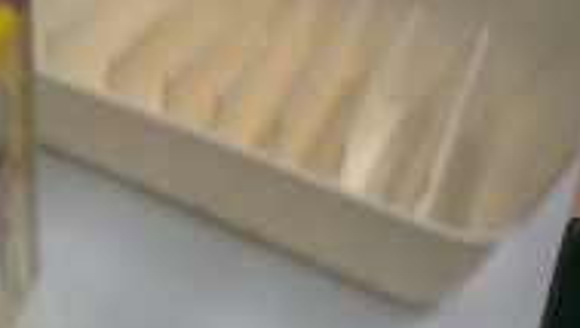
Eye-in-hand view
**Question:** What's the distance from my viewpoint to the surface at (385,222) in centimeters? Tell me briefly.
**Answer:** Around 24.2 cm.

**Question:** how far apart the surface at (385,222) and the surface at (575,41)
In centimeters, please. Tell me briefly.
**Answer:** I'd say 12.7 cm.

**Question:** Which is closest to the camera between the surface at (139,182) and the surface at (563,185)? Tell me briefly.
**Answer:** The surface at (139,182) is closer to the camera.

